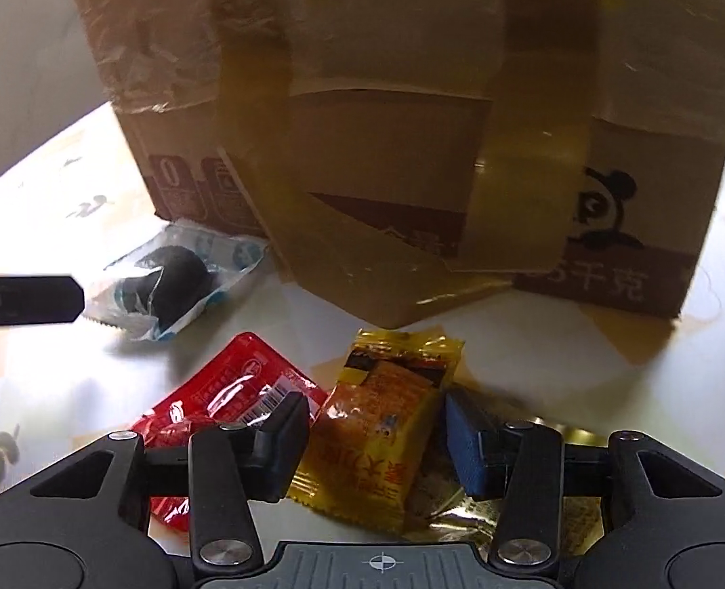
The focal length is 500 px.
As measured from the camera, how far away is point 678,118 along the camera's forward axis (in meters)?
0.13

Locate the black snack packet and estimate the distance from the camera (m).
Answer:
(177, 287), 0.221 m

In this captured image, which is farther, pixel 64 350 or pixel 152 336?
pixel 64 350

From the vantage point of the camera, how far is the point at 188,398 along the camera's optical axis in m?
0.16

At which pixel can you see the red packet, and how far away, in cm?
(238, 402), 15.7 cm

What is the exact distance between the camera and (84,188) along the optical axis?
1.188 feet

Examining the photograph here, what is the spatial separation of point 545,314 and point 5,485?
0.803 feet

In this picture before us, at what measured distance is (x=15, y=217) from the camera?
355 millimetres

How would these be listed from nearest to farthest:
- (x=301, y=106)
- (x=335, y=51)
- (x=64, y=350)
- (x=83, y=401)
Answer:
(x=335, y=51) < (x=301, y=106) < (x=83, y=401) < (x=64, y=350)

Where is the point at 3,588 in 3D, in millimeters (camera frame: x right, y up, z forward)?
(-44, -36, 43)

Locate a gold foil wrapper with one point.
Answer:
[454, 503]

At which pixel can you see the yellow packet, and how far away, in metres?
(387,422), 0.128 metres

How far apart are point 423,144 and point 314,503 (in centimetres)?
12.1

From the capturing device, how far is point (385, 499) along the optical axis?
121 millimetres

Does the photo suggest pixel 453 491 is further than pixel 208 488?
Yes

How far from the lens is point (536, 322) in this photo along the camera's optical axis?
0.20m

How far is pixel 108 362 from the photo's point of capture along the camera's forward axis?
0.22m

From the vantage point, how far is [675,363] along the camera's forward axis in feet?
0.55

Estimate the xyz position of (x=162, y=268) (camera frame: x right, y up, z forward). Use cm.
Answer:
(-9.2, 1.2, 22.2)

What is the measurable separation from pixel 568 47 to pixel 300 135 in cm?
10.6

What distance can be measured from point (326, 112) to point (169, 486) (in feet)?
0.46
